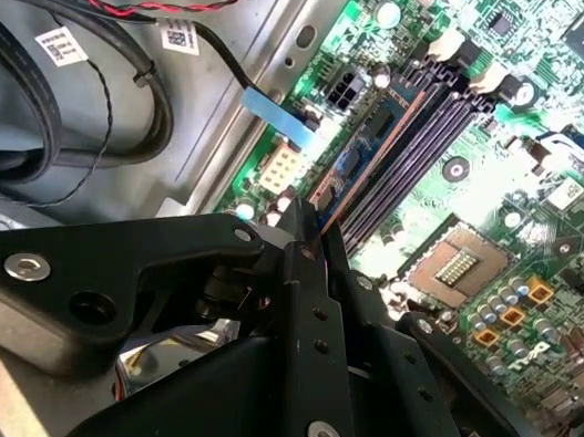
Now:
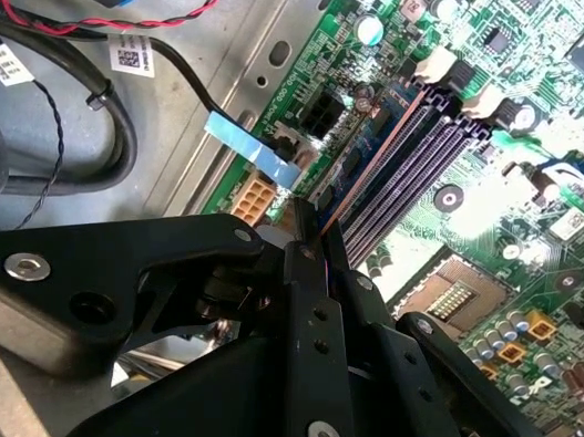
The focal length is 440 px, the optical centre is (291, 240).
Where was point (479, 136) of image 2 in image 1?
[484, 109]
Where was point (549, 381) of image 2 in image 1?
[547, 346]
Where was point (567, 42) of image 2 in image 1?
[563, 26]
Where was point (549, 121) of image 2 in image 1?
[546, 97]
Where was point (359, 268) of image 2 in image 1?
[372, 236]
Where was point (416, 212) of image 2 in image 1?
[426, 182]
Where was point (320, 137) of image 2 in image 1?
[343, 111]
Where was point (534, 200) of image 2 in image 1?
[533, 171]
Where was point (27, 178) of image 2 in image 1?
[76, 151]
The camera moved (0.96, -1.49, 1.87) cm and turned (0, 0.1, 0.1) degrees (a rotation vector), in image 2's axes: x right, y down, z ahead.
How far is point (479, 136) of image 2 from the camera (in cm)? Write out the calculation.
In image 1: (484, 109)
Lens distortion: small
Corrected for the turn = (484, 109) rotated by (0, -0.1, -0.1) degrees = (483, 109)
Shift in y = 109 - 136 = -27 px
Pixels from centre = 109 - 240 = -131 px
Depth = (focal length * move down - pixels from centre * move ahead) / shift = (440 * (-1.49) - (-131) * 1.87) / (-27) = (-655.6 - (-244.97)) / (-27) = -410.63 / (-27) = 15.2 cm
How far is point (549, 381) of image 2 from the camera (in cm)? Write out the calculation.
In image 1: (547, 346)
Lens distortion: small
Corrected for the turn = (547, 346) rotated by (0, -0.1, -0.1) degrees = (546, 345)
Shift in y = 345 - 381 = -36 px
Pixels from centre = 345 - 240 = 105 px
Depth = (focal length * move down - pixels from centre * move ahead) / shift = (440 * (-1.49) - 105 * 1.87) / (-36) = (-655.6 - 196.35) / (-36) = -851.95 / (-36) = 23.7 cm
